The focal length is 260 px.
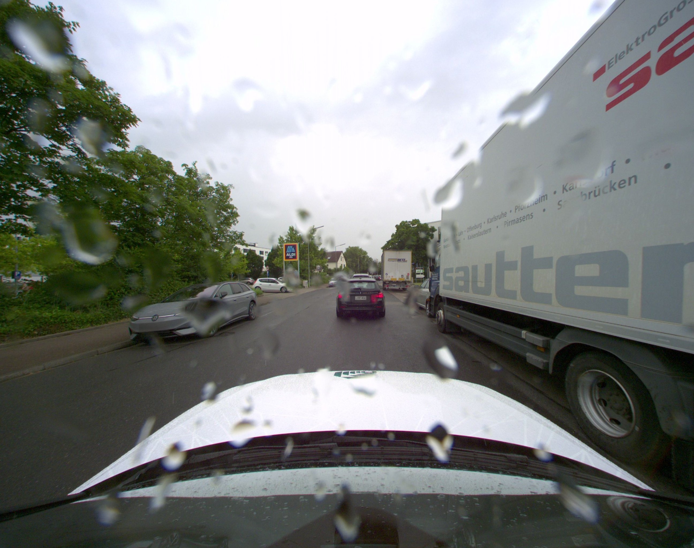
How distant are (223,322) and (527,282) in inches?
309

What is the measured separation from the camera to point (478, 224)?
4.50 metres

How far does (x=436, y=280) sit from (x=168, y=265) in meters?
11.5

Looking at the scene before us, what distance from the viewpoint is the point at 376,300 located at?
28.4 ft

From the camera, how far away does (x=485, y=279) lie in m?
4.18

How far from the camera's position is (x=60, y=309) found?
788cm

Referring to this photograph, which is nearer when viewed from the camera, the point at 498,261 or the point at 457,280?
the point at 498,261

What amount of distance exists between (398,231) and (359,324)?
47.9 metres

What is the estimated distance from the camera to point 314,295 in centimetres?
2232

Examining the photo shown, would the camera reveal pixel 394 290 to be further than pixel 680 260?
Yes

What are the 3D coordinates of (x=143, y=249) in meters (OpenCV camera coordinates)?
(-9.15, -0.98, 11.39)

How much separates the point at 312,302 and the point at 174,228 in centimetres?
872

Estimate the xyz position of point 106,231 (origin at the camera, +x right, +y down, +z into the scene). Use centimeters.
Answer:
(-1033, -172, 1091)

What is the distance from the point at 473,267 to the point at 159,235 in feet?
43.4

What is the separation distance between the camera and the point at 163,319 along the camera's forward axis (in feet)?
20.9

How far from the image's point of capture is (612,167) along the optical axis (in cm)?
212

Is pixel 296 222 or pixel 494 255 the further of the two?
pixel 296 222

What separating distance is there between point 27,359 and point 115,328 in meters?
3.25

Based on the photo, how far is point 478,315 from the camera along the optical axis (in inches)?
220

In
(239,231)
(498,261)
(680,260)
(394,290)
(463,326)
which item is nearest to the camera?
(680,260)

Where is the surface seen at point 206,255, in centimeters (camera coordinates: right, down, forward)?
(-863, -96, 1538)

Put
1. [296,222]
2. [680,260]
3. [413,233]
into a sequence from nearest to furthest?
[680,260] < [296,222] < [413,233]

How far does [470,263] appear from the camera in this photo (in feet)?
15.8
